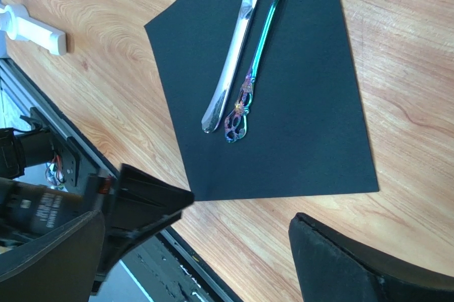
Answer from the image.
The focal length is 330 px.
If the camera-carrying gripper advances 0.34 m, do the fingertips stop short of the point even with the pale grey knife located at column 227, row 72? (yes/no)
no

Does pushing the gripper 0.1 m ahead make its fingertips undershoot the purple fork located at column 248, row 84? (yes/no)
yes

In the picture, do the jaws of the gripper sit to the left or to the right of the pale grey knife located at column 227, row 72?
left

